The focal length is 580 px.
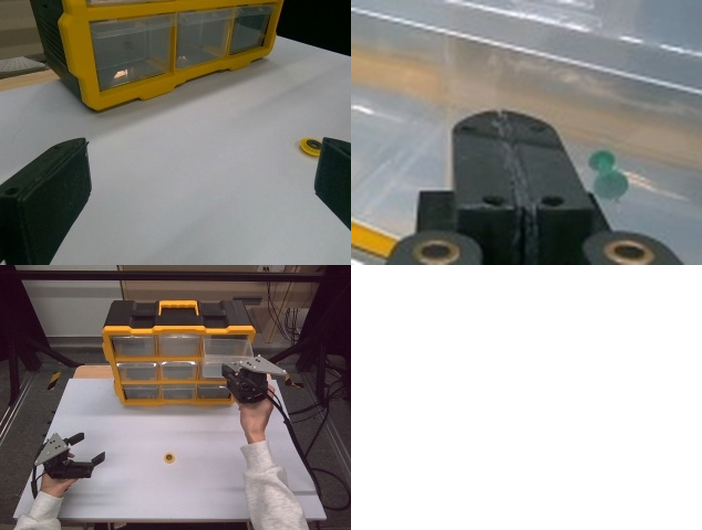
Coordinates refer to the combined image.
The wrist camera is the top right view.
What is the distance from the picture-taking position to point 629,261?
0.08 meters

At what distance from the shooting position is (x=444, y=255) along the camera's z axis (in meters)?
0.07

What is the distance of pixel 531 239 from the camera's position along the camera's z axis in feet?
0.28

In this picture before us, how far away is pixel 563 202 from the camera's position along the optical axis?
0.09 meters

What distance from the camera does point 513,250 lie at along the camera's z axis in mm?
84
